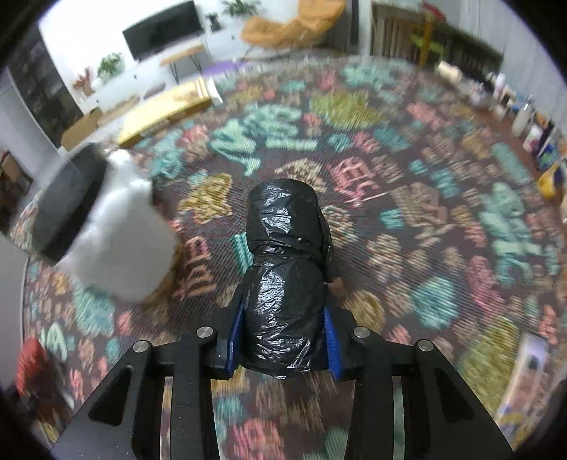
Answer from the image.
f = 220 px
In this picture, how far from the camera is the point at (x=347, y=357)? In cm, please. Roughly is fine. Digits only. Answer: 7
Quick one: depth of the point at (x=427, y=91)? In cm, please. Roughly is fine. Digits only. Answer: 30
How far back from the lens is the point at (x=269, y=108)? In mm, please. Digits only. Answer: 279
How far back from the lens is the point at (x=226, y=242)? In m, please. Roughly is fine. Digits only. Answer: 0.19
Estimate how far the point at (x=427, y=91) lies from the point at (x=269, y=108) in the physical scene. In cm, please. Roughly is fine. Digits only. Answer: 34
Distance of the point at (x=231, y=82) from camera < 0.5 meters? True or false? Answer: true
